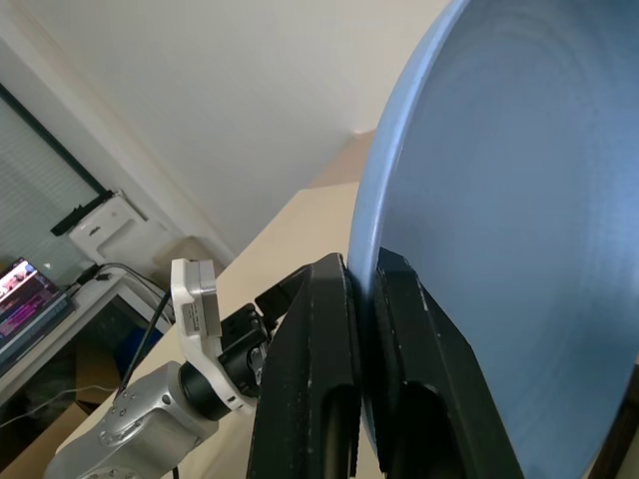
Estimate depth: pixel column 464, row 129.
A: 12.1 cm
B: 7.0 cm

A

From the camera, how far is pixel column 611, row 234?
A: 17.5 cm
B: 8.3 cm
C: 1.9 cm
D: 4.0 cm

A

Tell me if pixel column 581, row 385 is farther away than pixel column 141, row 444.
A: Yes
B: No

B

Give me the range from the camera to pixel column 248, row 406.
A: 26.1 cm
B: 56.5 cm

A

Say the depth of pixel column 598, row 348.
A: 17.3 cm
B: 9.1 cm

A

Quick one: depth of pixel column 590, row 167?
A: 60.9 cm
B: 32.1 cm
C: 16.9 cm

C

